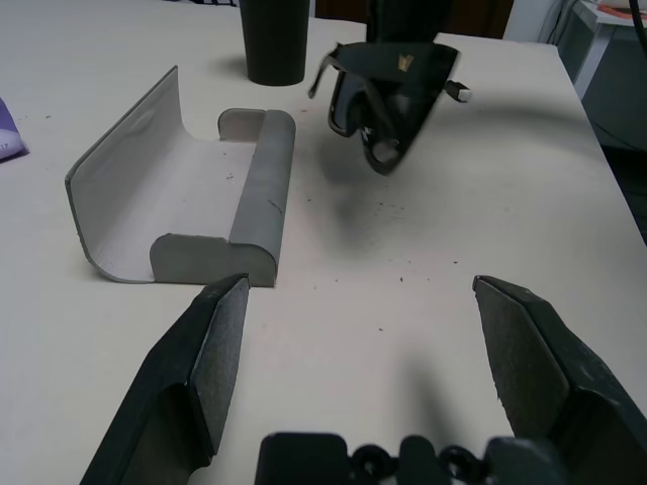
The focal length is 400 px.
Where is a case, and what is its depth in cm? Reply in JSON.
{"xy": [203, 216], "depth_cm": 22.3}
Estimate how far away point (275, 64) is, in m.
0.386
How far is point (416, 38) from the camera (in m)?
0.193
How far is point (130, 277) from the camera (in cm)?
18.4
